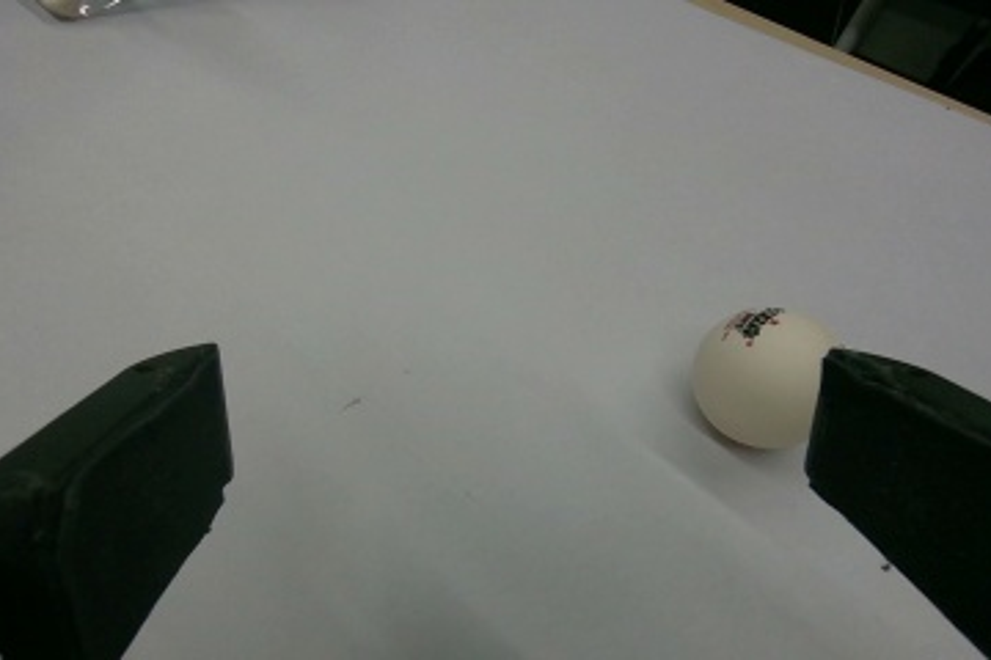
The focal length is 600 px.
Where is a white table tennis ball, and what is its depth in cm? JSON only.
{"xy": [761, 350], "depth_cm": 15.7}
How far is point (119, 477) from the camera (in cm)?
6.2
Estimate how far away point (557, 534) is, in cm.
15.5
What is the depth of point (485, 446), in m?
0.169
